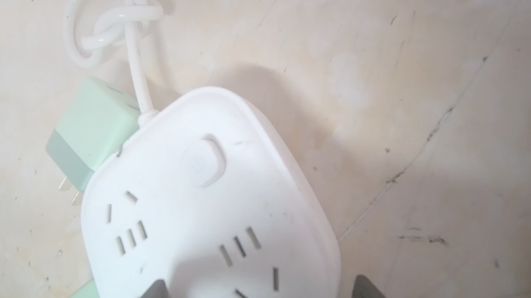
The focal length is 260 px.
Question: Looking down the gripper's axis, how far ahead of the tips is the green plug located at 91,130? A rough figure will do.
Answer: The forward distance from the fingertips along the approach axis to the green plug located at 91,130 is 2 inches.

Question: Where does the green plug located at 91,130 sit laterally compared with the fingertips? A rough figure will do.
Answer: Compared with the fingertips, the green plug located at 91,130 sits off to the side by 3 inches left.

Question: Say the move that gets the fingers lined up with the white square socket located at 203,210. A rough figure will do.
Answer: The sideways and vertical offset from the gripper's axis to the white square socket located at 203,210 is 1 inch left and 1 inch up.

